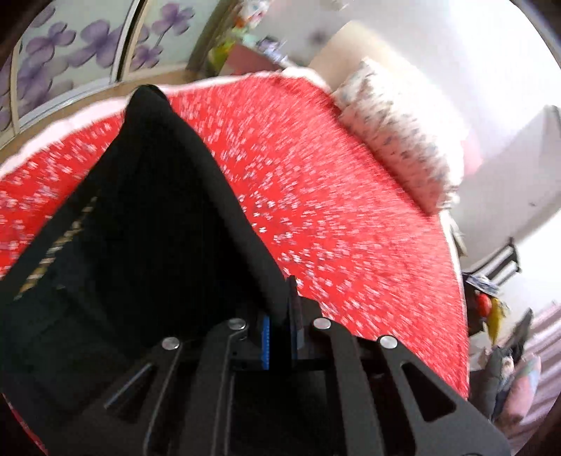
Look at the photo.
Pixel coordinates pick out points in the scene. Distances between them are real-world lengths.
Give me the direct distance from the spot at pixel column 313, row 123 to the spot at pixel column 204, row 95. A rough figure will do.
Close to 39 centimetres.

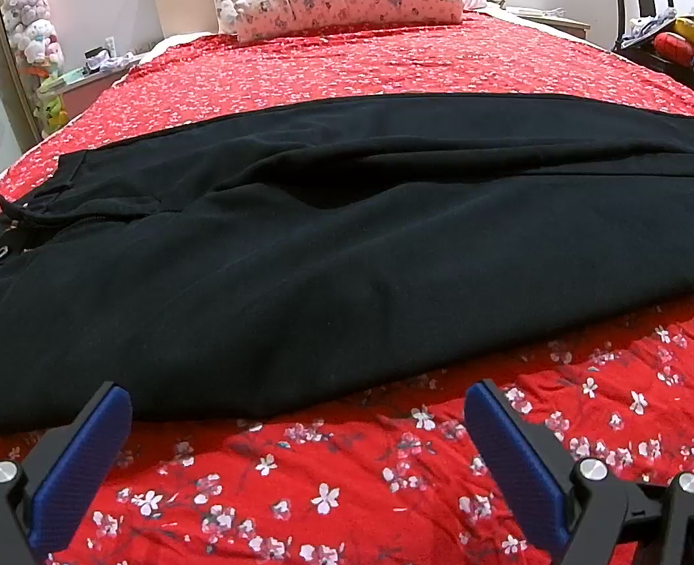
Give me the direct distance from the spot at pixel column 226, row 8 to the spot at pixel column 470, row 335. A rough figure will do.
Close to 160 centimetres.

